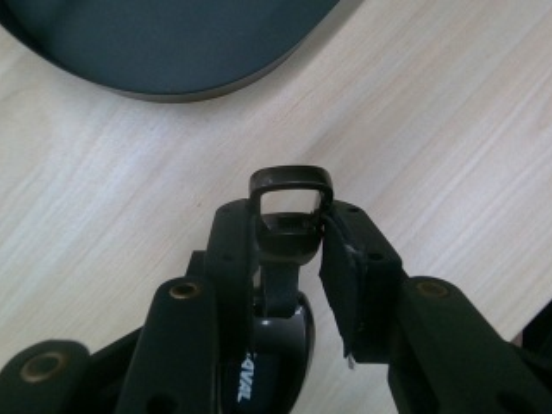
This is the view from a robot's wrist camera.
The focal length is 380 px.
What's the straight distance from the surface at (402, 214) over to the black key fob at (275, 344)?
Answer: 8.6 centimeters
Say the depth of the black key fob at (275, 344).
Answer: 15.7 centimeters
What is the distance between the camera and the surface at (112, 62)?
Answer: 15.4 centimeters
Need depth of the surface at (407, 395) from the camera.
Answer: 6.9 centimeters
Check whether the distance from the camera to the surface at (402, 214) exceeds 9 centimeters. Yes or no?
Answer: yes
Quick check: how far is the surface at (407, 395) from the surface at (514, 18)?
Answer: 18.4 centimeters
